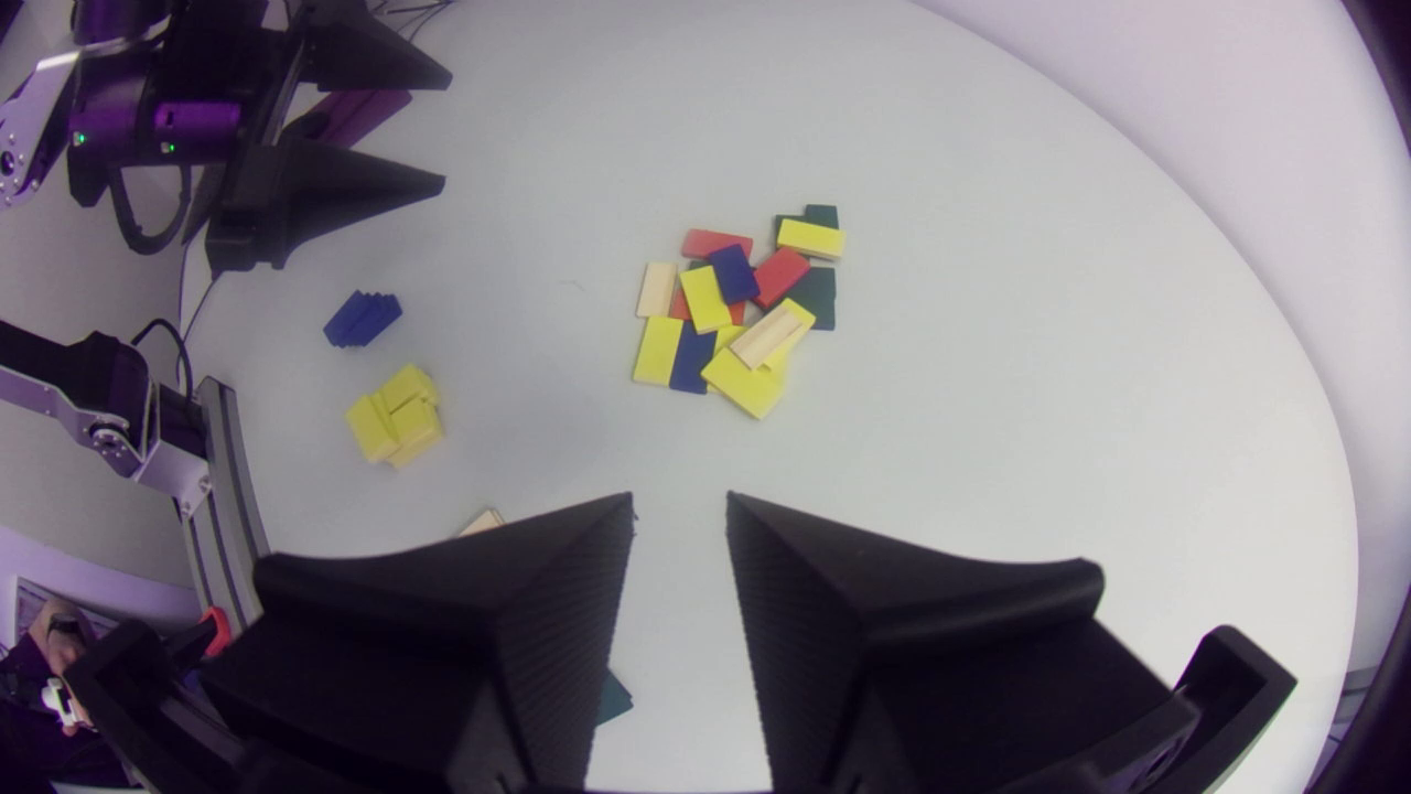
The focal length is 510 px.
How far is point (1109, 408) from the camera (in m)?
0.24
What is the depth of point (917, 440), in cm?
25.5
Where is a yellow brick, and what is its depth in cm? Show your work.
Position in the image: (816, 240)
Opposite edges: (779, 232), (843, 246)
Span in the image = sqrt((843 - 779)^2 + (246 - 232)^2) = 66 px
Actual span ≈ 4.1 cm
Distance = focal length * actual span / span in the image = 510 * 4.1 / 66 = 31.7 cm
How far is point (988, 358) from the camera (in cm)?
26.8
